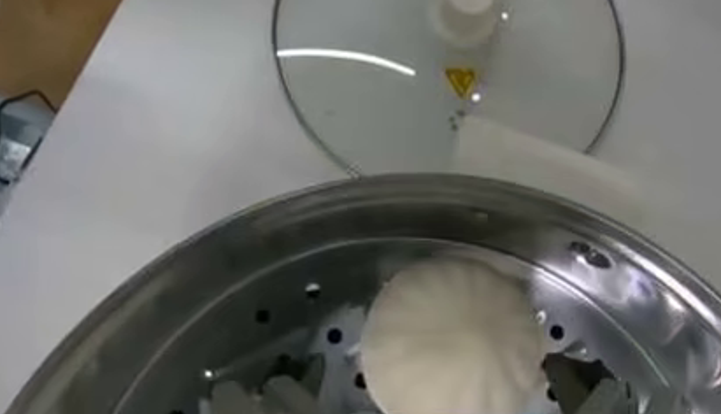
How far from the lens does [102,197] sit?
16.79 inches

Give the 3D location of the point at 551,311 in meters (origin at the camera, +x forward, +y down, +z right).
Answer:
(0.251, 0.047, 0.086)

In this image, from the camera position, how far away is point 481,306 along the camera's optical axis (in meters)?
0.22

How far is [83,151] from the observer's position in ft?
1.43

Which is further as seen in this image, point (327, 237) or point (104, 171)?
point (104, 171)

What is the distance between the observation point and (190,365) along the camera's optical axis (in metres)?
0.25

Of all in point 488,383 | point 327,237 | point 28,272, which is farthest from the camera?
point 28,272

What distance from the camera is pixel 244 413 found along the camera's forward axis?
16.4 cm

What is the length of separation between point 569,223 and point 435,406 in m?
0.09

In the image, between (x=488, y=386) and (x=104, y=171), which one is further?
(x=104, y=171)

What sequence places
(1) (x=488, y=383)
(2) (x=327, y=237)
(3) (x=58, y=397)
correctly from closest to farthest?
(3) (x=58, y=397), (1) (x=488, y=383), (2) (x=327, y=237)

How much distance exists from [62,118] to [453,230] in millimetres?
335

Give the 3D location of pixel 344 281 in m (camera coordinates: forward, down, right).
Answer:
(0.262, 0.034, -0.007)

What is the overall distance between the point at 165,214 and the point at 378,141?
0.16 m

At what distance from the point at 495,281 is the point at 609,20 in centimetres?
34.8

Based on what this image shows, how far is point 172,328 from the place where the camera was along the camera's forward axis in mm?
250

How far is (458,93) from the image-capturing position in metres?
0.45

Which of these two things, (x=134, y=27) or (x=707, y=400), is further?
(x=134, y=27)

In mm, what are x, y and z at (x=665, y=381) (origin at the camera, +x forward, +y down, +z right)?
(250, 81, 141)

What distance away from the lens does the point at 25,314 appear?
402mm

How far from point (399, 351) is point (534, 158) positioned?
0.09 metres

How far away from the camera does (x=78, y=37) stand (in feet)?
4.24

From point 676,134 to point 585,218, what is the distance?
1.024ft
